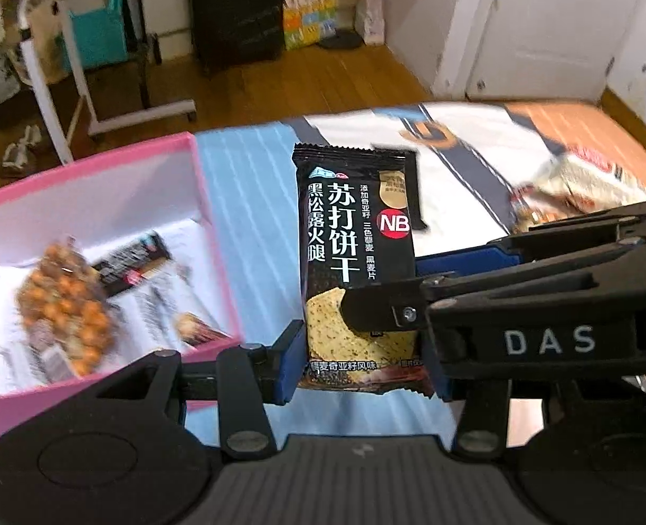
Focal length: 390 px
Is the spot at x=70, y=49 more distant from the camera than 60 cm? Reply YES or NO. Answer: YES
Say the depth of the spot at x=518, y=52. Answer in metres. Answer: Its depth is about 1.183 m.
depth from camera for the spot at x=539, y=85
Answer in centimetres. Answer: 133.5 cm or so.
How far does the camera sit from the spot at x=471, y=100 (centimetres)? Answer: 135.1 cm.
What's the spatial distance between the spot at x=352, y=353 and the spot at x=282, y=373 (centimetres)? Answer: Estimated: 4.2 cm.
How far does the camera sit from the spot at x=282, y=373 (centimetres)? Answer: About 11.4 cm from the camera.
